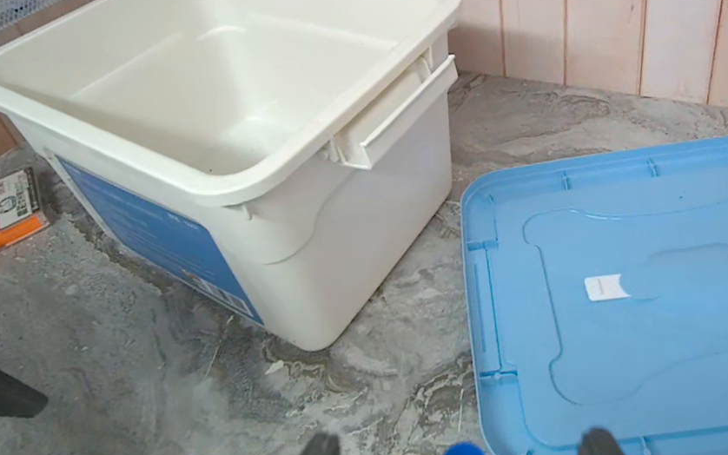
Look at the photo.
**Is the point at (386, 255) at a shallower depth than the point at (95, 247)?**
yes

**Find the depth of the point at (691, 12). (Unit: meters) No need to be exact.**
approx. 0.47 m

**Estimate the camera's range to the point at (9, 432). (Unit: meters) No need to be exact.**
approx. 0.47 m

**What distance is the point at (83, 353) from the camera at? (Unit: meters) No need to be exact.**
approx. 0.50 m

